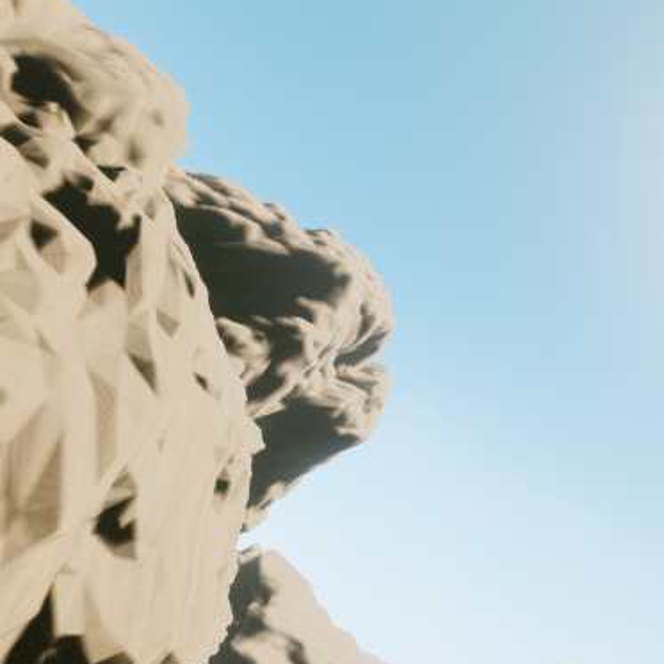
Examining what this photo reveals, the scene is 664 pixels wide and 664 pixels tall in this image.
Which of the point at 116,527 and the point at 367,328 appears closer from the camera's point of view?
the point at 116,527

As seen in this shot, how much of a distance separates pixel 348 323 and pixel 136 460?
30.4 metres

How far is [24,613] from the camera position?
39.5ft

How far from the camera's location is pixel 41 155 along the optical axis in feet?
56.6

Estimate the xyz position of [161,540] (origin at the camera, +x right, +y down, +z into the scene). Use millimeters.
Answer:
(-4347, 5345, 15655)

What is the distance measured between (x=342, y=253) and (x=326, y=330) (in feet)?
19.4

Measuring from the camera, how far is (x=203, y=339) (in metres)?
17.5

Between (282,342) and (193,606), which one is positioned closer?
(193,606)

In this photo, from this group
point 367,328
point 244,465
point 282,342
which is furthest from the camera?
point 367,328

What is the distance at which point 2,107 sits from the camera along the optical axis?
18.9 m

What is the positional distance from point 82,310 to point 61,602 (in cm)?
634

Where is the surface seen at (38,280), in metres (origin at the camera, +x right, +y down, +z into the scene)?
(-6.64, -1.25, 13.70)

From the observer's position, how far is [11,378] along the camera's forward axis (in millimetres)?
11559

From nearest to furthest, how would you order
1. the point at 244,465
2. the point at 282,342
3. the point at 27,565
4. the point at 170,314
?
the point at 27,565 → the point at 170,314 → the point at 244,465 → the point at 282,342

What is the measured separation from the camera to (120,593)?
14252 mm

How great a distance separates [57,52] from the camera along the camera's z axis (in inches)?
863

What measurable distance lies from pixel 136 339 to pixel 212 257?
68.1ft

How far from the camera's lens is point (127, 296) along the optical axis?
51.4 ft

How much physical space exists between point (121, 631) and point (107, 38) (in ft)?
79.4

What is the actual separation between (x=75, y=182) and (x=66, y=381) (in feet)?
25.5

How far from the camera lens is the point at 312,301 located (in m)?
38.1

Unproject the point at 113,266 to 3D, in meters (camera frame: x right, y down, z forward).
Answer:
(-5.96, -1.89, 16.30)

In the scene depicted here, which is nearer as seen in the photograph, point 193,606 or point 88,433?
point 88,433
